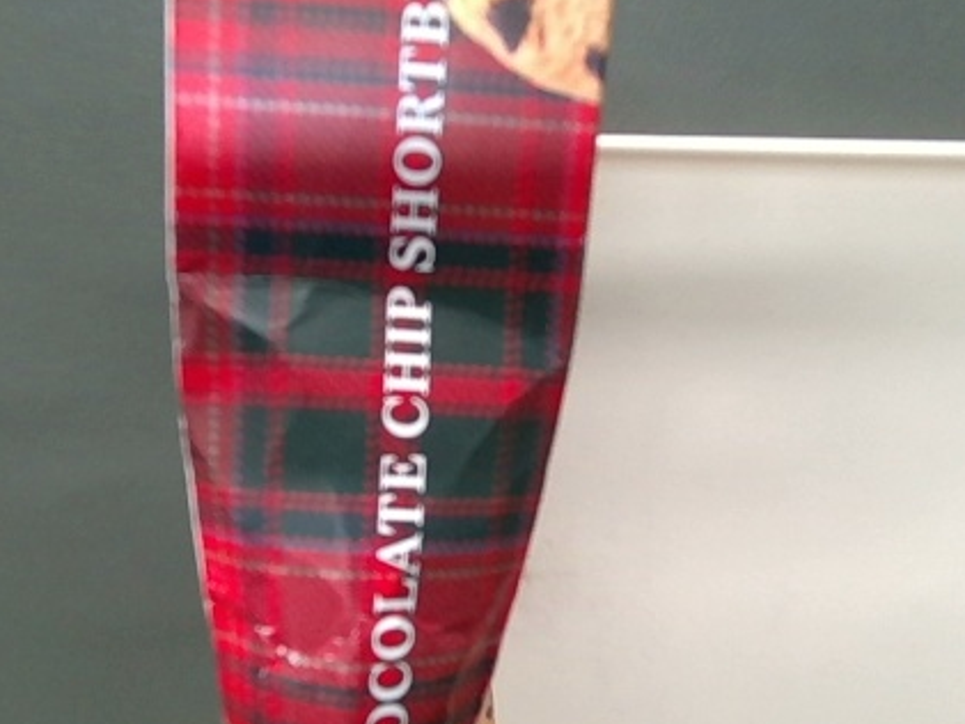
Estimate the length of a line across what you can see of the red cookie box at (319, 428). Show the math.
Physical span ≈ 3.2 cm
Edges: (184, 428), (555, 428)
Apparent span = 555 - 184 = 371 px
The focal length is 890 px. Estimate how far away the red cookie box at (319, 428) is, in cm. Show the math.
Distance from the camera = focal length * physical span / apparent span = 890 * 3.2 / 371 = 7.7 cm
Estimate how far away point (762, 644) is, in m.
0.292
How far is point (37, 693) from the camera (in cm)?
31.8
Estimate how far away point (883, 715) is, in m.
0.301
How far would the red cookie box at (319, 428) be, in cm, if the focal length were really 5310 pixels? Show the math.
Distance from the camera = focal length * physical span / apparent span = 5310 * 3.2 / 371 = 45.8 cm
